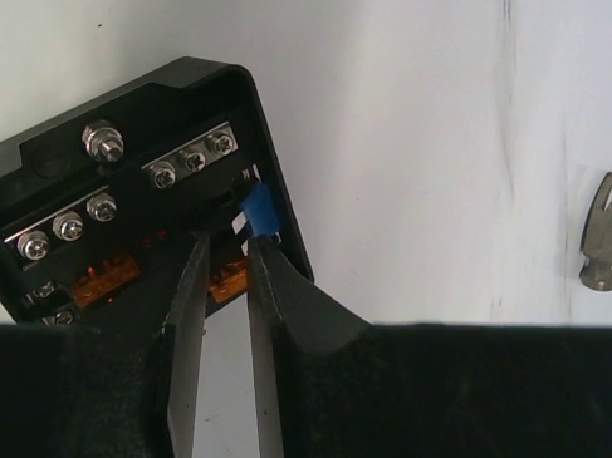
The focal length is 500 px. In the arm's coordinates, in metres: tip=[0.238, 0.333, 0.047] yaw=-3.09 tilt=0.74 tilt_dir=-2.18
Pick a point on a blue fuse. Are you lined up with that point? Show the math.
Blue fuse: pixel (259, 211)
Going straight down, the gripper lands at: (217, 243)
Gap right in the image ≈ 0.012 m
Gap up in the image ≈ 0.010 m
Image right, in the arm's axes = (cos(yaw), sin(yaw)) = (cos(-3.09), sin(-3.09)) = (-0.999, -0.052)
Image up, in the arm's axes = (-sin(yaw), cos(yaw)) = (0.052, -0.999)
Move = gap right * image right + gap up * image up = 0.012 * (-0.999, -0.052) + 0.010 * (0.052, -0.999) = (-0.011, -0.011) m
Target = tip + move = (0.238, 0.333) + (-0.011, -0.011) = (0.227, 0.322) m
Length of the move = sqrt((-0.011)^2 + (-0.011)^2) = 0.016 m
Lined up (within 0.02 m)? 0.016 < 0.02, so yes
